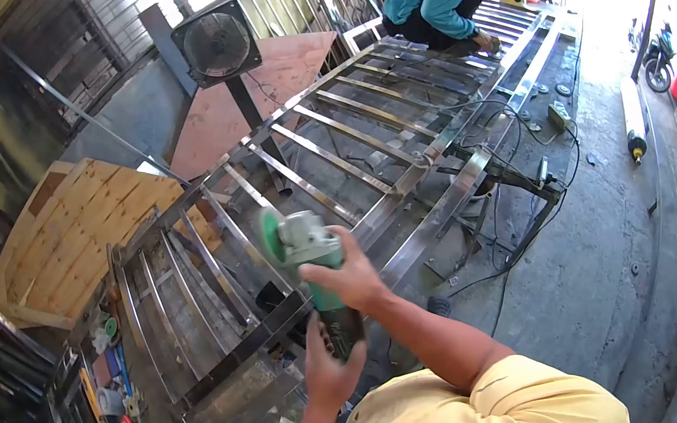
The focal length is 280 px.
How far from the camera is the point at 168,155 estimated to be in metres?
1.728

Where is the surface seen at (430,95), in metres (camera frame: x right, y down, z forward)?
(0.395, -0.496, 1.085)

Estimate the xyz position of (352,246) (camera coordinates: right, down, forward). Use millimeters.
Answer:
(21, 53, 427)

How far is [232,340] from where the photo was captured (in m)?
0.685

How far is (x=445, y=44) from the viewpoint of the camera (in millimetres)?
935

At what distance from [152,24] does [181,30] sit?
0.520 m

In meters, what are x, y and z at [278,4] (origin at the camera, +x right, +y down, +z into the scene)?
(-0.455, -1.527, 1.629)

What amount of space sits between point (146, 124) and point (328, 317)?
1.849 metres

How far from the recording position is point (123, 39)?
1.092 m

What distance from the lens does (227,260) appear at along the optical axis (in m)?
1.575

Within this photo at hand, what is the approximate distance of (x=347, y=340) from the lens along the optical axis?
0.404m

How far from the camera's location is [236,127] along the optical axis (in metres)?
1.781

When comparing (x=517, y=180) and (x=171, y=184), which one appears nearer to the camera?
(x=517, y=180)

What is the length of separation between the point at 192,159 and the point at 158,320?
1.239m

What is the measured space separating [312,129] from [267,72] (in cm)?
55.0

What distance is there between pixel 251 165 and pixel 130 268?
1.245m

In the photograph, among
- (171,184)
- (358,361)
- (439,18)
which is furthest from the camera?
(171,184)

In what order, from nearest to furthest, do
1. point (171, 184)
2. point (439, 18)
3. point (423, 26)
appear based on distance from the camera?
1. point (439, 18)
2. point (423, 26)
3. point (171, 184)

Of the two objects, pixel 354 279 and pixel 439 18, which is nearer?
pixel 354 279

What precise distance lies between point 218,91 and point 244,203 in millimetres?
796

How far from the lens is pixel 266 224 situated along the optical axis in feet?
1.305

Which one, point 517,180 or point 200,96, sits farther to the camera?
point 200,96

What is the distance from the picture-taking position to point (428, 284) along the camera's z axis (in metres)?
1.339
